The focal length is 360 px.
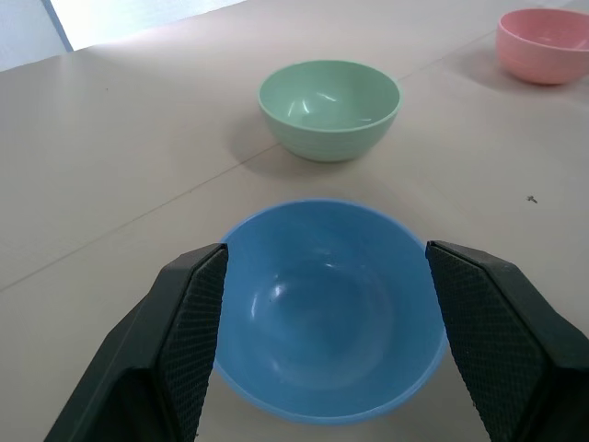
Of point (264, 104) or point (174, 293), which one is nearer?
point (174, 293)

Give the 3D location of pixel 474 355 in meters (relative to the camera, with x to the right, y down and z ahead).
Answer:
(0.039, 0.028, 0.077)

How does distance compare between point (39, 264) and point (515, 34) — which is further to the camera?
point (515, 34)

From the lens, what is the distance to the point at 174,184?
33.9cm

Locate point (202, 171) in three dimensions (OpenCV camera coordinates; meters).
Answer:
(-0.089, -0.049, 0.350)

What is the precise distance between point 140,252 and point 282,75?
232 millimetres

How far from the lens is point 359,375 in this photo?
203 millimetres

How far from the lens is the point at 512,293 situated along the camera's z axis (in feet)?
0.222

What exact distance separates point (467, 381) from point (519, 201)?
270 mm

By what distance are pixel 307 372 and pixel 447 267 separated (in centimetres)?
14.2

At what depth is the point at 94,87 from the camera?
489 millimetres

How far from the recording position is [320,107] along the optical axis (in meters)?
0.396

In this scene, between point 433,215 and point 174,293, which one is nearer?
point 174,293

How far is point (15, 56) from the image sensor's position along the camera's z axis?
61.8cm

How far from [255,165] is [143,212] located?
11.1 cm

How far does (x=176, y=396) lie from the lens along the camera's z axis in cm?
6.3

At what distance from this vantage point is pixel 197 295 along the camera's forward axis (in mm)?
75

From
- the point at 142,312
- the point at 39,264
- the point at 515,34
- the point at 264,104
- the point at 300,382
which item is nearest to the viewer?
the point at 142,312

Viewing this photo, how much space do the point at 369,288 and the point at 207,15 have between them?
64.2cm

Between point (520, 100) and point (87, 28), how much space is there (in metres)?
0.725

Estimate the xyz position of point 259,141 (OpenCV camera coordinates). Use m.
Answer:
(-0.036, -0.085, 0.376)

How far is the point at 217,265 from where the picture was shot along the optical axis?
9.2 centimetres

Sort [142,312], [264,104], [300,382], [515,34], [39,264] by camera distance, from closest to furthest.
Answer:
[142,312] < [300,382] < [39,264] < [264,104] < [515,34]
